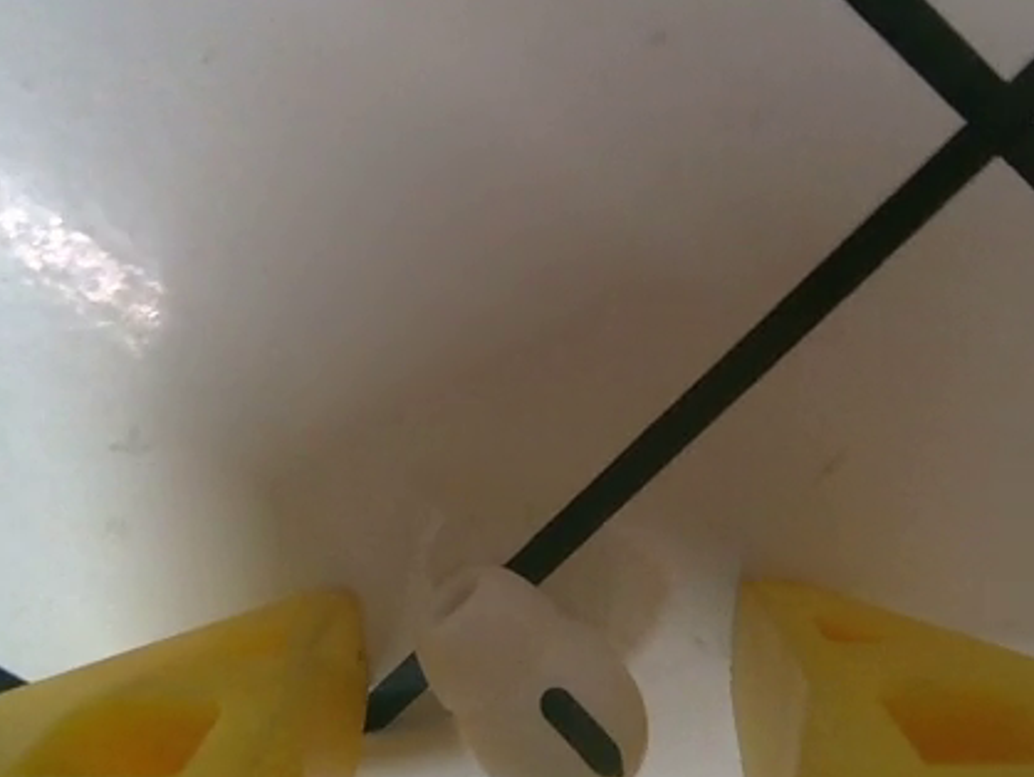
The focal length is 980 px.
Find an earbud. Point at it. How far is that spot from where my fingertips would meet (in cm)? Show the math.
Where the fingertips would meet: pixel (545, 635), depth: about 9.3 cm
Earbud: pixel (542, 699), depth: about 8.3 cm
Forward = object depth - fingertip depth = 8.3 - 9.3 = -1.0 cm
Right of the fingertips: about 0.0 cm
Down from the fingertips: about 0.2 cm
Straight-line distance = sqrt(forward^2 + right^2 + down^2) = sqrt((-1.0)^2 + 0.0^2 + 0.2^2) = 1.0 cm
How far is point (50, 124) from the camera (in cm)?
7.3
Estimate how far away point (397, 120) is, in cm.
7.3
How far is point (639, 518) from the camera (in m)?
0.088
